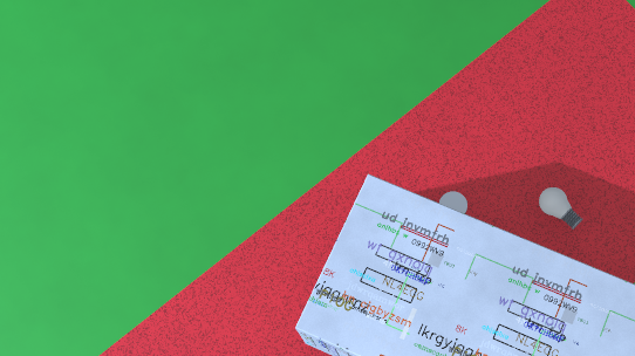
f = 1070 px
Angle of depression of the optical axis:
71°
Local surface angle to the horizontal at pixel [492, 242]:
0°
